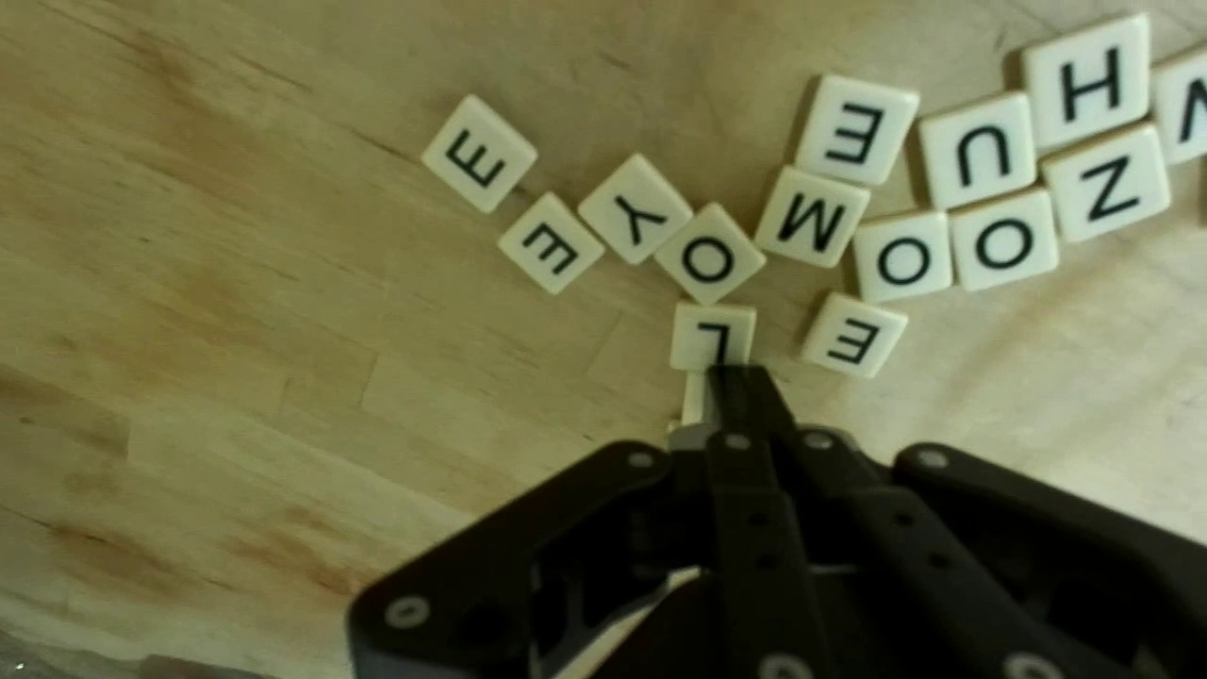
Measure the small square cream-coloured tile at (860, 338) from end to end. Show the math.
True size ≈ 1.9 cm
Endpoints: (813, 323), (891, 349)
Apparent size = √((891 - 813)² + (349 - 323)²) = 82 px
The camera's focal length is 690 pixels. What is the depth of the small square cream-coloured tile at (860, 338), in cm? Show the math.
Depth = focal length · true size / apparent size = 690 · 1.9 / 82 = 16.0 cm
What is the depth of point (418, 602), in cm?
8.7
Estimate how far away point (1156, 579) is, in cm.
9.2
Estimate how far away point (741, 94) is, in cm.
13.8
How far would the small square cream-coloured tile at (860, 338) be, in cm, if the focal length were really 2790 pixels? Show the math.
Depth = focal length · true size / apparent size = 2790 · 1.9 / 82 = 64.6 cm
